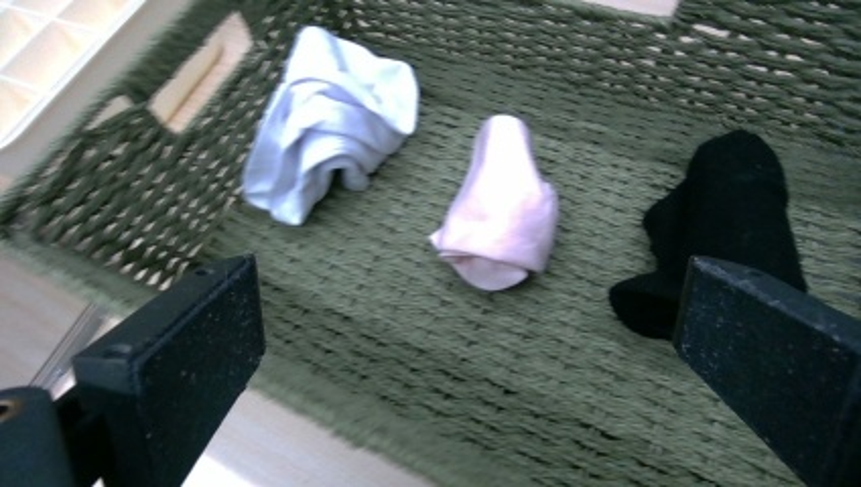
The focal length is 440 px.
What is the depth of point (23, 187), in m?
0.190
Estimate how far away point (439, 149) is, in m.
0.309
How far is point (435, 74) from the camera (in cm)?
33.6
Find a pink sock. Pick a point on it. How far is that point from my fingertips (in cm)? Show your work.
Where the fingertips would meet: pixel (464, 276), depth ≈ 11.2 cm
Pink sock: pixel (502, 203), depth ≈ 23.1 cm
Forward = object depth − fingertip depth = 23.1 − 11.2 = 11.9 cm
Right of the fingertips ≈ 3.0 cm
Down from the fingertips ≈ -2.9 cm
Distance = √(forward² + right² + down²) = √(11.9² + 3.0² + (-2.9)²) = 12.6 cm
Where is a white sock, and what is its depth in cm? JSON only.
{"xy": [329, 122], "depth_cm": 25.0}
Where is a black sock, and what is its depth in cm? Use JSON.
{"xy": [723, 216], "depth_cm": 19.8}
